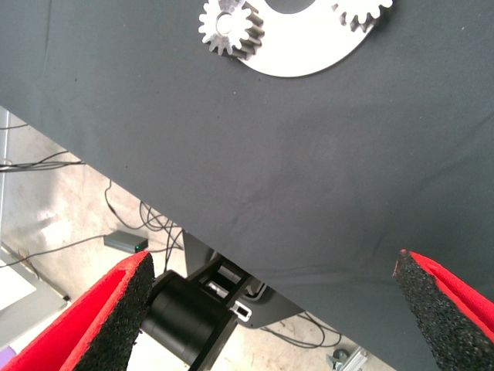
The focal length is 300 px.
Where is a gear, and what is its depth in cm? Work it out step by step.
Position in the image: (232, 23)
Endpoints: (198, 29), (262, 29)
Size in pixels = 262 - 198 = 64 px
Actual size ≈ 4.7 cm
Distance from the camera = focal length × actual size / size in pixels = 300 × 4.7 / 64 = 22.0 cm
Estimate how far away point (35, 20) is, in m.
0.318
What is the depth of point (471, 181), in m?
0.205
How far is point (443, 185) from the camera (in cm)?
21.3
